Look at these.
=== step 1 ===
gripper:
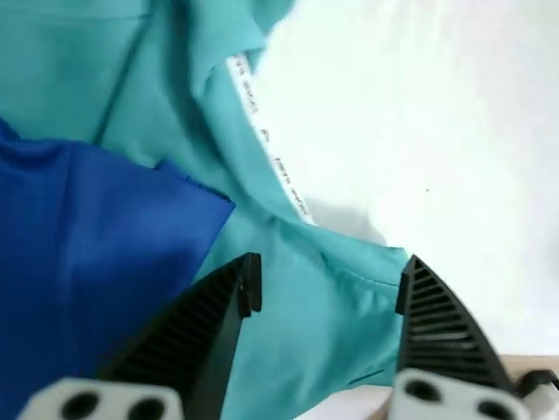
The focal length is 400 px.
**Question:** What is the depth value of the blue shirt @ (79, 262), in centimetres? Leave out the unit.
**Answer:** 13.4

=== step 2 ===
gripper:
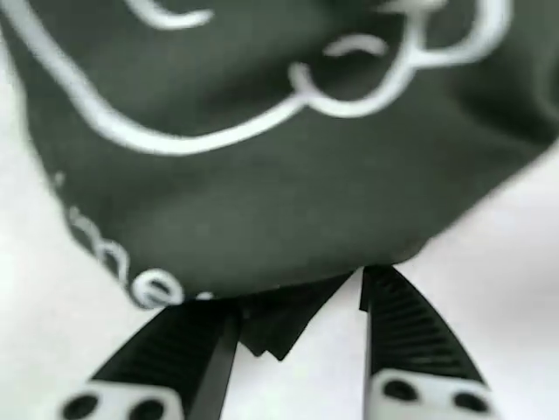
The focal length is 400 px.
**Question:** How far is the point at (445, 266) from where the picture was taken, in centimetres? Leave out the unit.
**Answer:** 12.6

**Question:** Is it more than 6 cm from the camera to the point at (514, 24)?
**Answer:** yes

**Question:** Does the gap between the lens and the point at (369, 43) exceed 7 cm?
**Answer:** yes

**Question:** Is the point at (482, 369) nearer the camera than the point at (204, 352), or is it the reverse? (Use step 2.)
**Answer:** point at (204, 352)

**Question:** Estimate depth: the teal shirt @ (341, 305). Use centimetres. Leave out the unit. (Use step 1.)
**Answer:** 18.0

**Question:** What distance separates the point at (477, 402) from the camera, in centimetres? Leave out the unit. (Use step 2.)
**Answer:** 7.2

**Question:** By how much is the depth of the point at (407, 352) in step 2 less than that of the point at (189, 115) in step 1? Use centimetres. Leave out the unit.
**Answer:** 4.8

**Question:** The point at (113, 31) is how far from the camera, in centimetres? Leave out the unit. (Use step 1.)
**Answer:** 11.8

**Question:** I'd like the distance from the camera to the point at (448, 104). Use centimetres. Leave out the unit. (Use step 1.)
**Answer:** 15.0

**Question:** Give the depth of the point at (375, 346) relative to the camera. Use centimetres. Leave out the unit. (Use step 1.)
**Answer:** 17.9

